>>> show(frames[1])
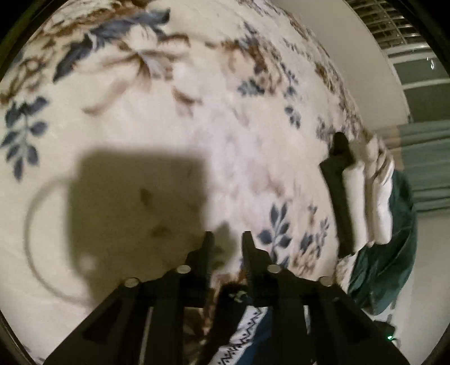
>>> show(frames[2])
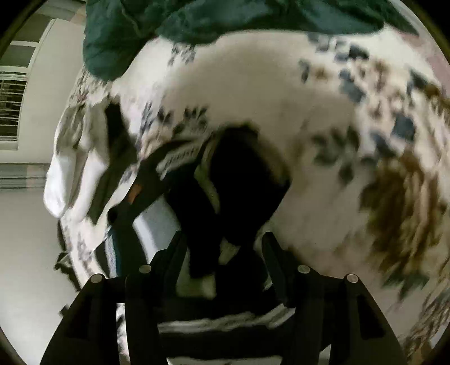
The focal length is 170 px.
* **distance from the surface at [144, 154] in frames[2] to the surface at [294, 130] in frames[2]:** 22.9 cm
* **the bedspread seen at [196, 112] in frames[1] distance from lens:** 14.6 cm
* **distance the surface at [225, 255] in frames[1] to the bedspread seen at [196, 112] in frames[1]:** 13.6 cm
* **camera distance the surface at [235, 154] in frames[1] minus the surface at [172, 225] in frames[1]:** 4.5 cm
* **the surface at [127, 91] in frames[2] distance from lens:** 30.2 cm
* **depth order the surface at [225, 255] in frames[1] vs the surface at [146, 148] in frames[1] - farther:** the surface at [225, 255] in frames[1]
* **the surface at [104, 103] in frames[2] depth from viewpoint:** 31.8 cm
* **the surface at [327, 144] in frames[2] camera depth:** 15.3 cm
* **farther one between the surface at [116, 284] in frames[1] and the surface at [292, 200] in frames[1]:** the surface at [292, 200] in frames[1]
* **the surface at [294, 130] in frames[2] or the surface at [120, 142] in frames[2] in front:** the surface at [294, 130] in frames[2]
